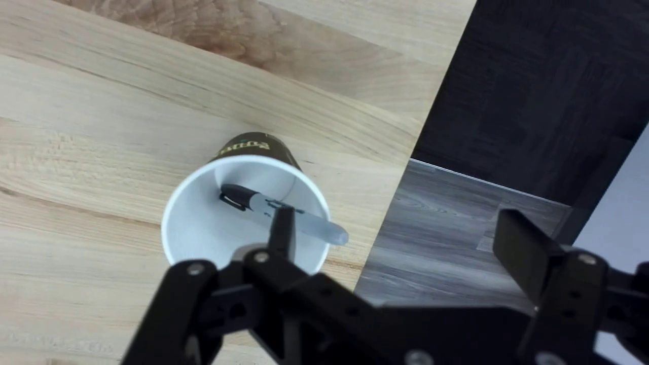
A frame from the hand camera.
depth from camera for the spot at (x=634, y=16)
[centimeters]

117.3 cm

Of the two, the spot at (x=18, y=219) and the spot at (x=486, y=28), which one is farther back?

the spot at (x=486, y=28)

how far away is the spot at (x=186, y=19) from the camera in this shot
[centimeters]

25.0 cm

